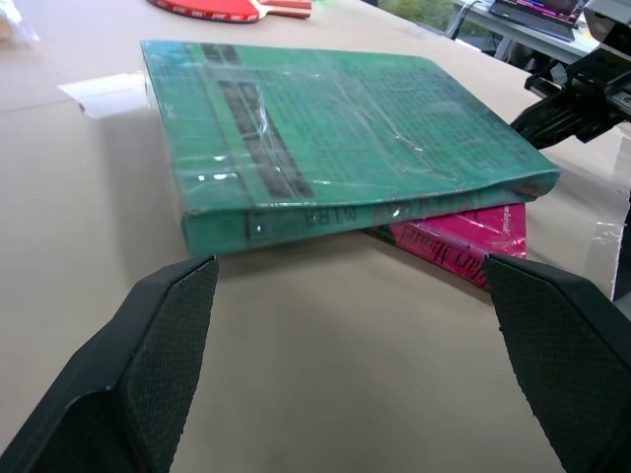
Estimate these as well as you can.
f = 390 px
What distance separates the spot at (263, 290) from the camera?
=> Close to 0.170 m.
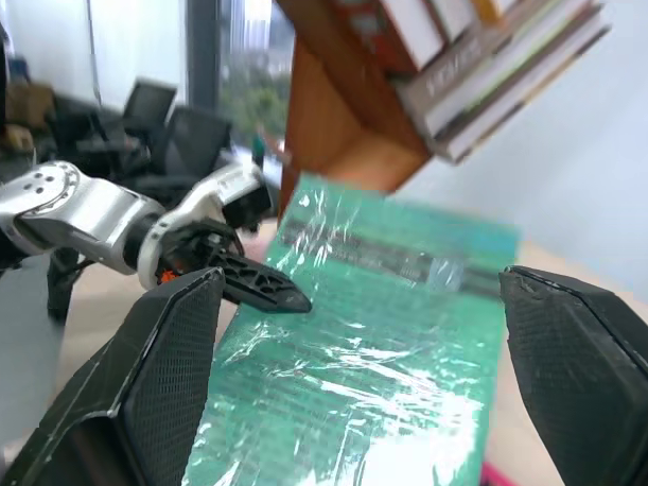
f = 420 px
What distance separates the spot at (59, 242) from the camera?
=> Close to 0.313 m.
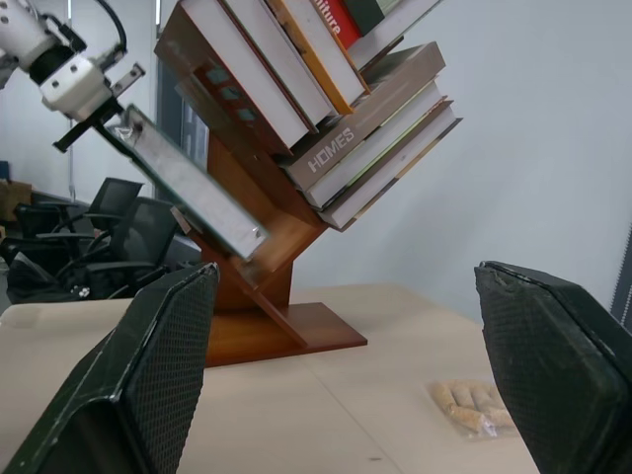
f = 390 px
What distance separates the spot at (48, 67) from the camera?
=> Close to 0.345 m.
